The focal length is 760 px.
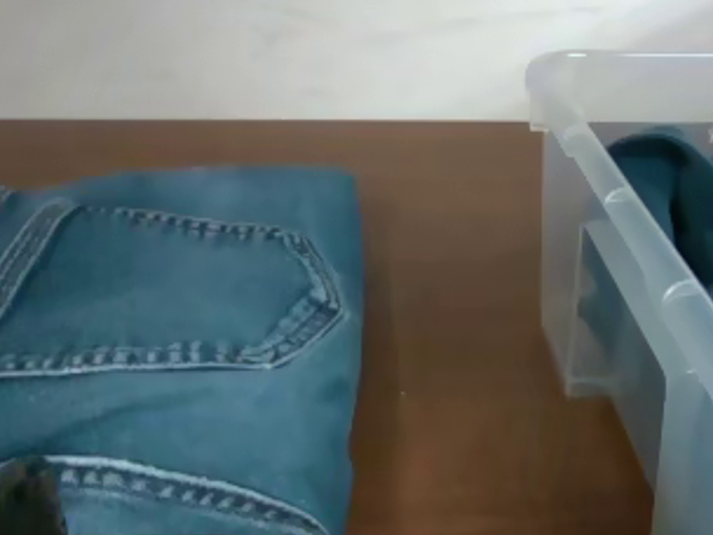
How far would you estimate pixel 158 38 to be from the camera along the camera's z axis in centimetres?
59.6

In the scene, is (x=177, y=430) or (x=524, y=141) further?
(x=524, y=141)

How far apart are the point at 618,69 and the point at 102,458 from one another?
0.940 feet

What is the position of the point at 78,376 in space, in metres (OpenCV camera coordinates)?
(-0.097, 0.038, 0.284)

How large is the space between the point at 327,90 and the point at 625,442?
15.26 inches

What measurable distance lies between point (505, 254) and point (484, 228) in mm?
31

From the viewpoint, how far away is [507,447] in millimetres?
326

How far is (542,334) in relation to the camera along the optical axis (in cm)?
38.8

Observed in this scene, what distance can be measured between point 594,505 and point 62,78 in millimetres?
515

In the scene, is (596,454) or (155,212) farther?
(155,212)

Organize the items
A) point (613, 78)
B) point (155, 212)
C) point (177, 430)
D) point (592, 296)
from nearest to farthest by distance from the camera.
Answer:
point (177, 430) < point (592, 296) < point (613, 78) < point (155, 212)

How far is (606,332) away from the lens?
1.050ft

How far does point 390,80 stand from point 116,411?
403 mm

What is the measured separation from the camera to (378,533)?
29.4 cm

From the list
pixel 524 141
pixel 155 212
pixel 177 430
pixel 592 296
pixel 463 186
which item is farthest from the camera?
pixel 524 141

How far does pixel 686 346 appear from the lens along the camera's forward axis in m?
0.180

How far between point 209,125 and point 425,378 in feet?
1.116

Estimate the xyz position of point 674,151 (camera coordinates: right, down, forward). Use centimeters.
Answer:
(13.1, -4.8, 30.0)

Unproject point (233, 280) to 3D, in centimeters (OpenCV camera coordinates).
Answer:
(-5.4, 0.5, 35.3)

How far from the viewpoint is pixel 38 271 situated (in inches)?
13.78

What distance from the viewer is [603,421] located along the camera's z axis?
335mm

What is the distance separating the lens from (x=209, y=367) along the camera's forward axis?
29.3 centimetres

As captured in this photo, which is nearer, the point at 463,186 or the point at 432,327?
the point at 432,327
